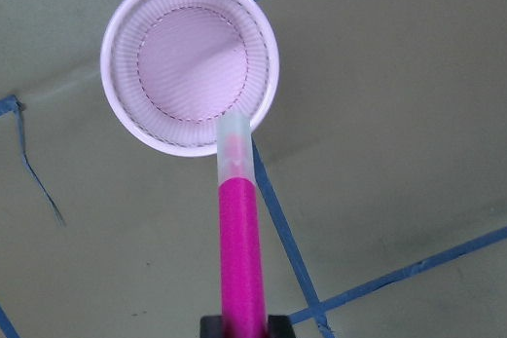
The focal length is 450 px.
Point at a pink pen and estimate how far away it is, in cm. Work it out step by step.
Position in the image: (240, 249)
Edge pixels: (221, 265), (260, 262)
Apparent size = sqrt((260 - 221)^2 + (265 - 262)^2) = 39 px
True size ≈ 1.4 cm
Depth = focal length * true size / apparent size = 450 * 1.4 / 39 = 16.2 cm
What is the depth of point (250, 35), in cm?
25.3
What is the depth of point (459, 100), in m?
0.335
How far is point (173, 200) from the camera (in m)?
0.347
